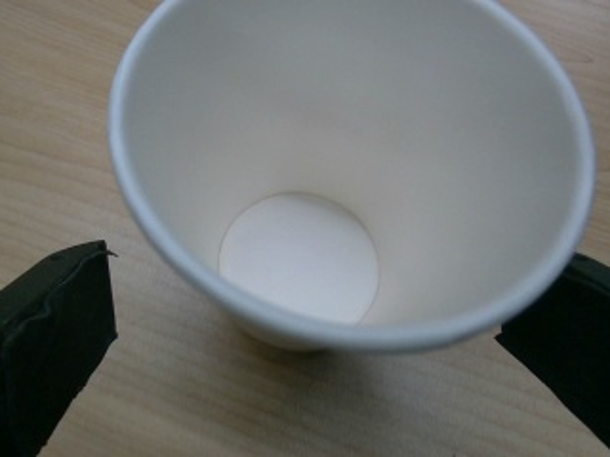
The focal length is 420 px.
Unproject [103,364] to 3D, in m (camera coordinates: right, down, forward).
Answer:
(-0.069, 0.047, 0.136)

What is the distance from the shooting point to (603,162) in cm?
20.1

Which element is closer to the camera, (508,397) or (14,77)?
(508,397)

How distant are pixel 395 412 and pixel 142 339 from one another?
90 mm

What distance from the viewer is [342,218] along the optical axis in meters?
0.153

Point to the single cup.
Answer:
(344,172)

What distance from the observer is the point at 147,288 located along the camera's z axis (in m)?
0.149

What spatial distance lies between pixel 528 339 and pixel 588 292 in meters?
0.016

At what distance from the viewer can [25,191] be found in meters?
0.159

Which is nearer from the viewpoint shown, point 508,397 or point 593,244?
point 508,397

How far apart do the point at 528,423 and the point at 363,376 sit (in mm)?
57

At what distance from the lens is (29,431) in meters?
0.060

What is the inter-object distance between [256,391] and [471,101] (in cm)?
10.9

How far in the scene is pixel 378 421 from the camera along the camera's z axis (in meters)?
0.140

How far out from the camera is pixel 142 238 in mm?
157

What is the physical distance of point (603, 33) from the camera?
24.2 centimetres

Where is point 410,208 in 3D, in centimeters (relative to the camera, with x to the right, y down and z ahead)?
(3.1, -0.6, 12.7)

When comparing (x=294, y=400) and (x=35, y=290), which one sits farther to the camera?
(x=294, y=400)
